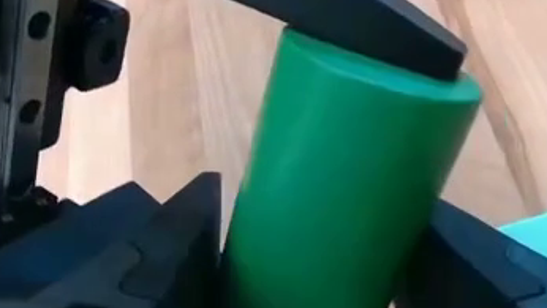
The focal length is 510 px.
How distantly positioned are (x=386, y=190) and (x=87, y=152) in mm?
274

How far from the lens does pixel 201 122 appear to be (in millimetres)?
287

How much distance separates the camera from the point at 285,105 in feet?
0.229

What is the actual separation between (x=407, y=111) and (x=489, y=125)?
0.600 feet

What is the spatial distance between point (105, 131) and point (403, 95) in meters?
0.274

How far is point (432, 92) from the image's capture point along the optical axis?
66mm

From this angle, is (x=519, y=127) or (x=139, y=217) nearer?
(x=139, y=217)

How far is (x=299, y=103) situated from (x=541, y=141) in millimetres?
187

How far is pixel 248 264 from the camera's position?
0.077 metres

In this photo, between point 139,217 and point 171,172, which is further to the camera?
point 171,172

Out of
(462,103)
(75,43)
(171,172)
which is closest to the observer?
(462,103)

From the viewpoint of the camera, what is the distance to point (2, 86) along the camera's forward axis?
0.354 feet

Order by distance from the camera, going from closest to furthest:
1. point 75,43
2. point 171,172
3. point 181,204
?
1. point 181,204
2. point 75,43
3. point 171,172

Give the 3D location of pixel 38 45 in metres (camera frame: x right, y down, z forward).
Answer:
(-0.051, -0.024, 0.107)

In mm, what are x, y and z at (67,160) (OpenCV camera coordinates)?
(-128, 4, 313)

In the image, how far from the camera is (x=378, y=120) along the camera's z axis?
2.57 inches

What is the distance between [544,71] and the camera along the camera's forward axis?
0.751ft

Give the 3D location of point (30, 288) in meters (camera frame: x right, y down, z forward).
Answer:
(-0.048, 0.027, 0.102)

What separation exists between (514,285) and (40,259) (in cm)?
9.0

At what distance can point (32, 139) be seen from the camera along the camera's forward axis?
0.119 metres

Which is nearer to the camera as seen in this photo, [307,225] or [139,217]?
[307,225]

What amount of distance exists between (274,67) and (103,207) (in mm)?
73

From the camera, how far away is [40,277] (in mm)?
104
